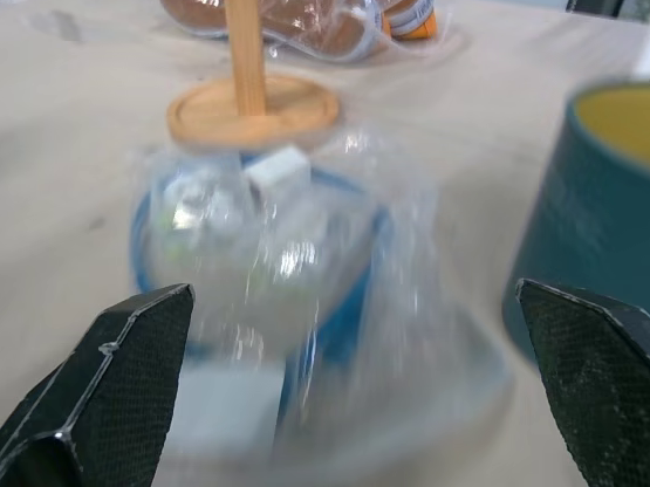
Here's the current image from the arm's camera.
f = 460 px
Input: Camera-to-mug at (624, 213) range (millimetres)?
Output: Approx. 126 mm
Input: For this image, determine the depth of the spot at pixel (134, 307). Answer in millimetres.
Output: Approx. 77 mm
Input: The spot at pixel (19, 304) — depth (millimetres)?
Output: Approx. 188 mm
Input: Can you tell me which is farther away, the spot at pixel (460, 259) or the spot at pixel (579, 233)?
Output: The spot at pixel (460, 259)
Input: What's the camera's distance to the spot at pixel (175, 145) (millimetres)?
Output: Approx. 301 mm
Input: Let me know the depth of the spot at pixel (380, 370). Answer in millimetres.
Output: Approx. 161 mm
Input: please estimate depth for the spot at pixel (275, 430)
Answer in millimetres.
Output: Approx. 143 mm
